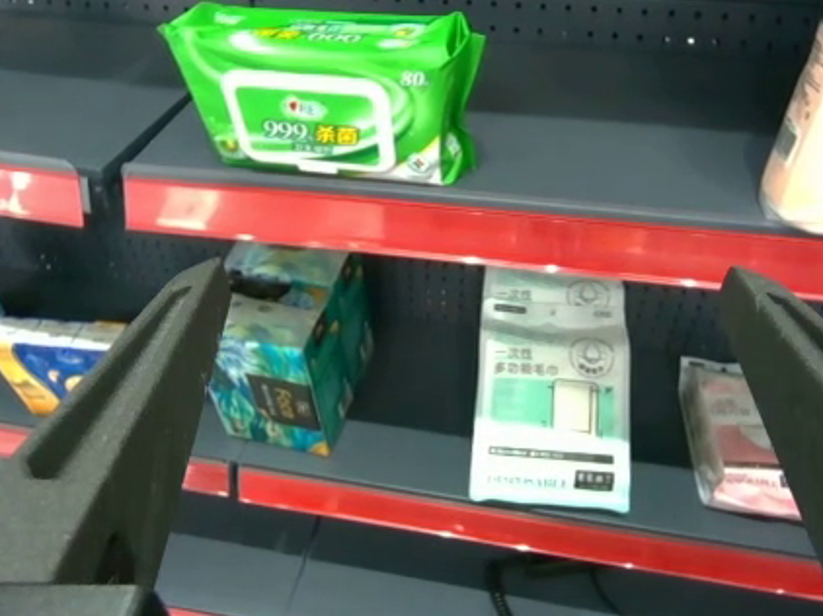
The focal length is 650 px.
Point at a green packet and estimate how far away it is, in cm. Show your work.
Pixel: (328, 90)
Opposite edges: (189, 87), (465, 100)
Apparent span = sqrt((465 - 189)^2 + (100 - 87)^2) = 276 px
Real span: about 17.8 cm
Depth = focal length * real span / apparent span = 650 * 17.8 / 276 = 41.9 cm
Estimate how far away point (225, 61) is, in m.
0.397
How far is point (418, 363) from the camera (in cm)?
81.1
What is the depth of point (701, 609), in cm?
91.8
